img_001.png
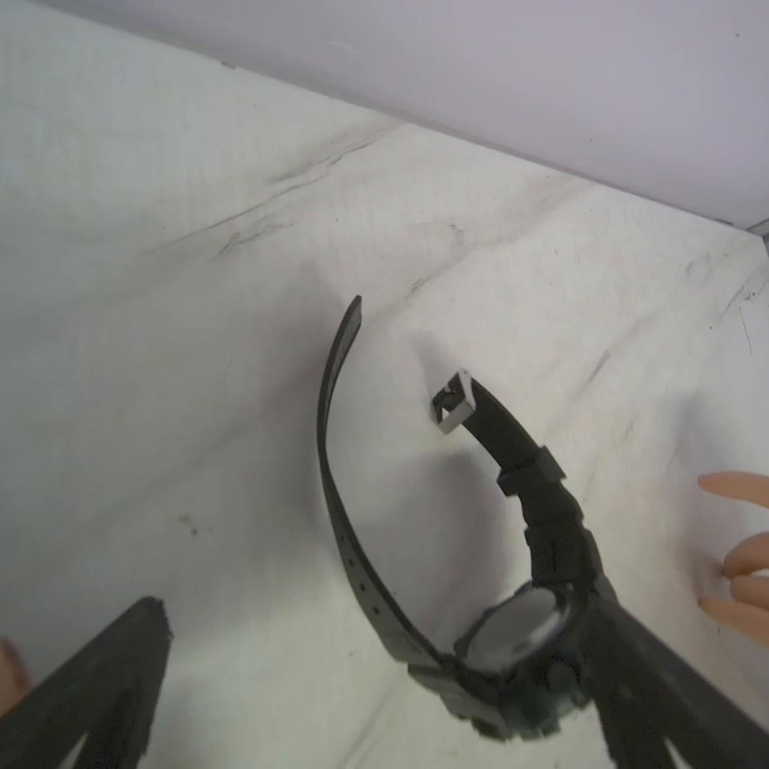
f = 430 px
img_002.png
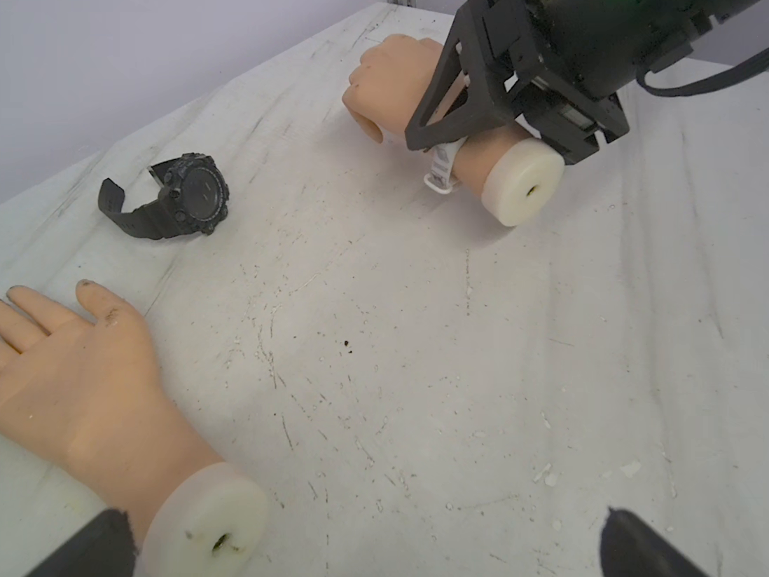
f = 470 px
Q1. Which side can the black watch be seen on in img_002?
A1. Left.

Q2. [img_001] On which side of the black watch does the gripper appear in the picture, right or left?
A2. Left.

